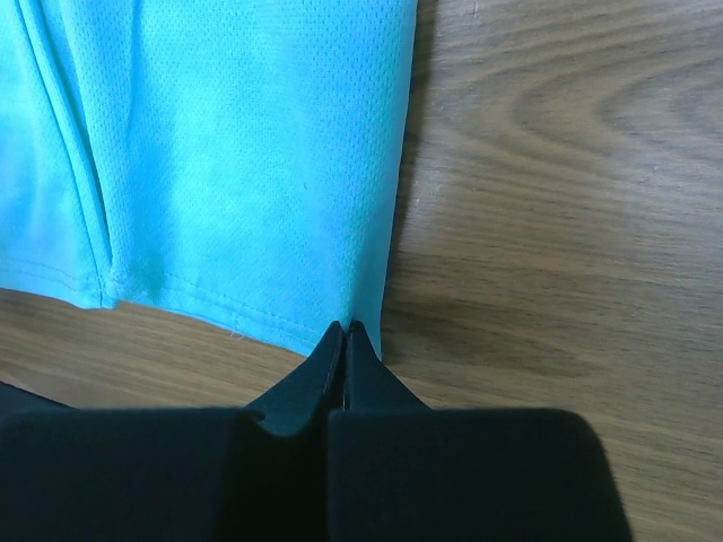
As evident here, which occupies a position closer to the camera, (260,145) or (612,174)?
(612,174)

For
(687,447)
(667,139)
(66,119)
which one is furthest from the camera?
(66,119)

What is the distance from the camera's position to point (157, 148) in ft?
0.510

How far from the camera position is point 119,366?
24.3cm

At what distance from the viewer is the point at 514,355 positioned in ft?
0.464

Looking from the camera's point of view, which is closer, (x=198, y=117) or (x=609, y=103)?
(x=609, y=103)

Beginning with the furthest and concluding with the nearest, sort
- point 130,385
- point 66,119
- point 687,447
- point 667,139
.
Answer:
point 130,385 > point 66,119 > point 687,447 > point 667,139

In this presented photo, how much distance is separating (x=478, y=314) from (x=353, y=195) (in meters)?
0.054

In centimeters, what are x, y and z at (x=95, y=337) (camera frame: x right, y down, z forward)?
(-14.6, 3.5, 23.9)

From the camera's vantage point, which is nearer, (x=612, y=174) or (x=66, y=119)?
(x=612, y=174)

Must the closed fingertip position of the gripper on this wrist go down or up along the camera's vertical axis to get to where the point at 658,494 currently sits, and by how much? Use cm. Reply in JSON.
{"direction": "down", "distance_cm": 5.2}

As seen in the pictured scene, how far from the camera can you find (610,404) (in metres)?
0.136

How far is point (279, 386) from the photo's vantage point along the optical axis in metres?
0.092

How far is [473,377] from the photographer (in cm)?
15.2

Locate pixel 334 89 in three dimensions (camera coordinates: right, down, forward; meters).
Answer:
(-0.008, -0.050, 0.119)

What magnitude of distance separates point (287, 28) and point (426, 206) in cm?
6.2

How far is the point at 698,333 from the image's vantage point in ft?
0.383

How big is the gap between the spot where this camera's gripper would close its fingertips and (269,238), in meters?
0.042

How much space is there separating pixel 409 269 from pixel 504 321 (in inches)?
1.33

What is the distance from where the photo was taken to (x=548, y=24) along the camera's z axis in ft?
0.331

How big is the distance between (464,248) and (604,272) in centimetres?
3.8

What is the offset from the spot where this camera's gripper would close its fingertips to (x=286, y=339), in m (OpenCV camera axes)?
(-0.024, 0.006, 0.020)

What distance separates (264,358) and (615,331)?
133 mm

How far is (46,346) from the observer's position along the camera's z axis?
0.873 ft

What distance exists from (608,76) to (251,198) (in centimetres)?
10.9

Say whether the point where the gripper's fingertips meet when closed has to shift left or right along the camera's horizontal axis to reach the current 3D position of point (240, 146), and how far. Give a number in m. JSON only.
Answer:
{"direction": "left", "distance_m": 0.035}

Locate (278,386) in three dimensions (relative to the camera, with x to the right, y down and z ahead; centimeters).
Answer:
(-1.8, 2.4, 9.2)
